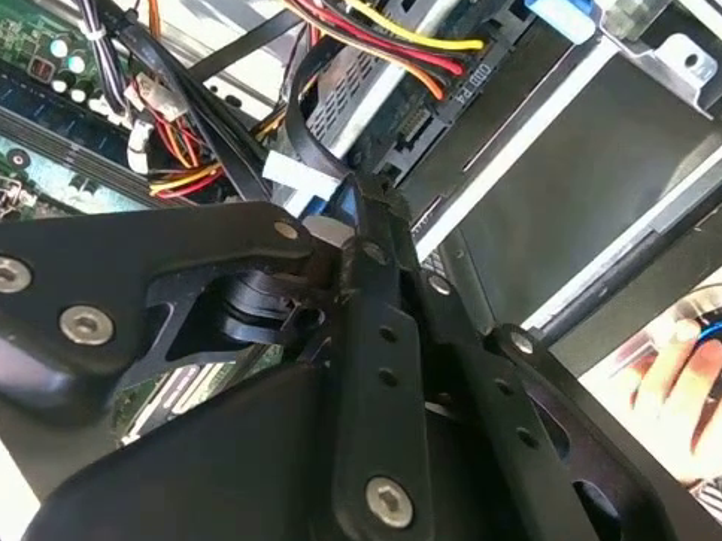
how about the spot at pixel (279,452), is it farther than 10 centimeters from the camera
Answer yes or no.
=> no
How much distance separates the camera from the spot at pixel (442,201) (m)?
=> Looks like 0.175 meters.
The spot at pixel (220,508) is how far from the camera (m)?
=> It's 0.061 meters away.
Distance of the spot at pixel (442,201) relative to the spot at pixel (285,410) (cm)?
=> approx 11.1 centimeters
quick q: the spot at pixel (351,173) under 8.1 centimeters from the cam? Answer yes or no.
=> no
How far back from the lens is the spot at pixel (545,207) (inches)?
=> 9.5 inches or so.
